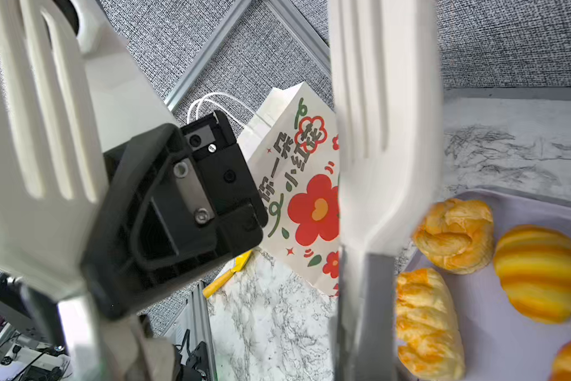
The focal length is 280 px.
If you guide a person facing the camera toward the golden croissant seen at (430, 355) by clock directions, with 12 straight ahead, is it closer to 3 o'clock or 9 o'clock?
9 o'clock.
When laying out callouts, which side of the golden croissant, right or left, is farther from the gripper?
Right.
